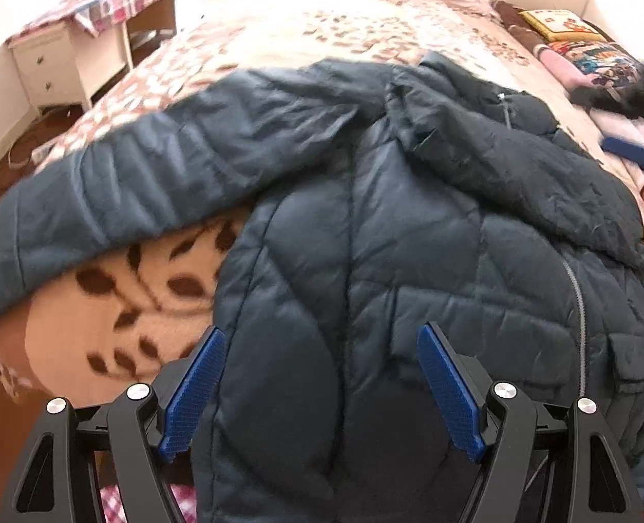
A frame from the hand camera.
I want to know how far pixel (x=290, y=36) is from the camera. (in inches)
roughly 17.0 inches
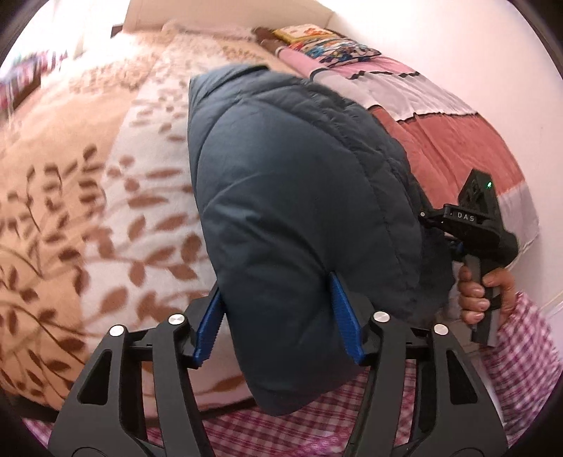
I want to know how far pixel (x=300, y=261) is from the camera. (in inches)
roughly 4.4 inches
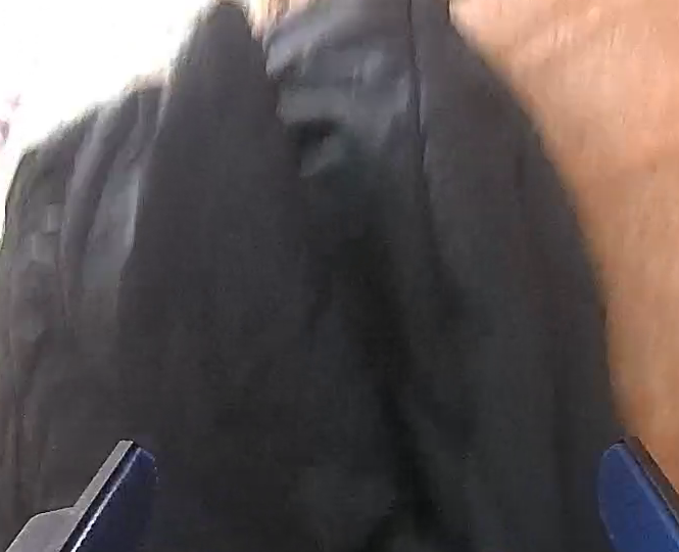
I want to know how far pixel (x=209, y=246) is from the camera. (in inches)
roughly 7.5 inches
